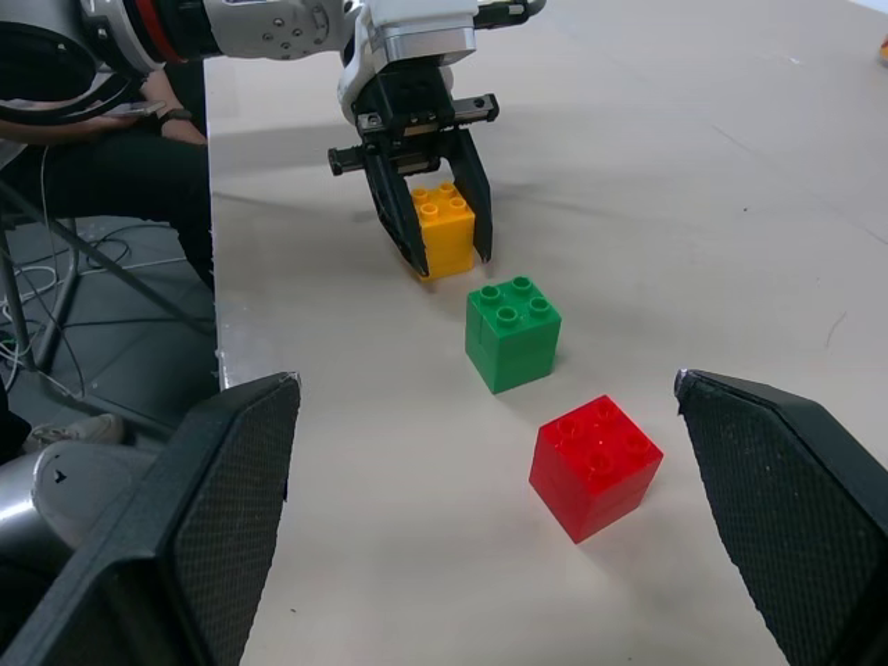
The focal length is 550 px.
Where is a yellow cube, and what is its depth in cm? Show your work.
Location: (446, 215)
Opposite edges: (441, 185), (450, 275)
Span in pixels = √((450 − 441)² + (275 − 185)²) = 90 px
Real span ≈ 4.7 cm
Distance from the camera = focal length × real span ÷ span in pixels = 550 × 4.7 ÷ 90 = 28.7 cm
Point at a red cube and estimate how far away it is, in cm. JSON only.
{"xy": [597, 464], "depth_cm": 17.4}
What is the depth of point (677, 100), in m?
0.45
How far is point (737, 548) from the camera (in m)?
0.08
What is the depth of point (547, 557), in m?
0.19
